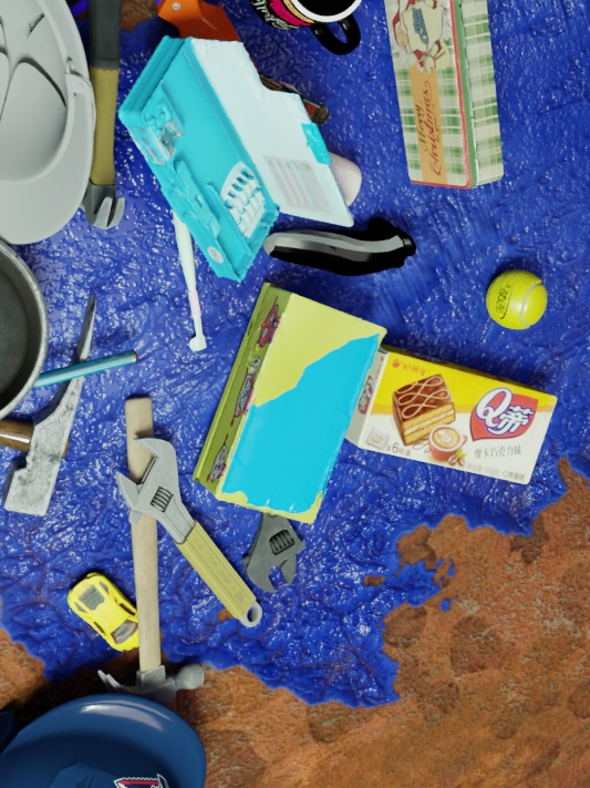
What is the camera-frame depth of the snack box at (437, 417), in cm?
113.0
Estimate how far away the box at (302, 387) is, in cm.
103.6
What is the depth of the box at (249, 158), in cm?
89.0
